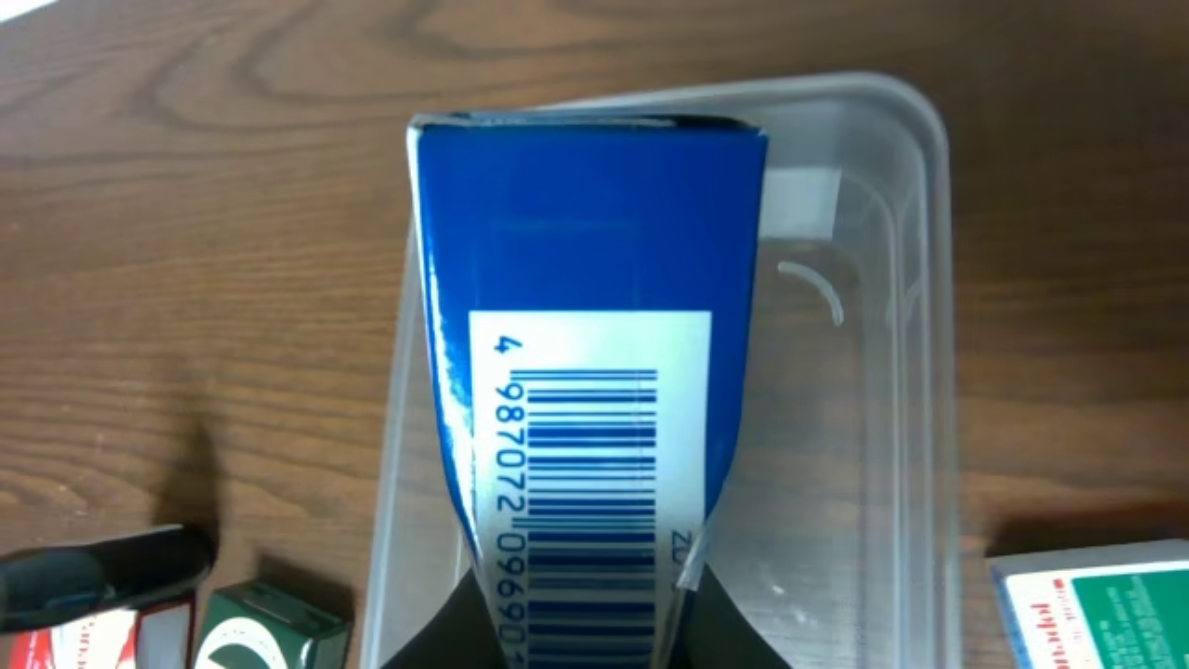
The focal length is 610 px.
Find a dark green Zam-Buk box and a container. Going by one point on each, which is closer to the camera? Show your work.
Dark green Zam-Buk box: pixel (266, 632), depth ≈ 25.6 cm
Container: pixel (831, 558), depth ≈ 20.7 cm
Compare the depths: 20.7 < 25.6
Closer to the camera: container
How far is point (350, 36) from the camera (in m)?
0.33
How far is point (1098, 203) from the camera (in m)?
0.20
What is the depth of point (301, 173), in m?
0.32
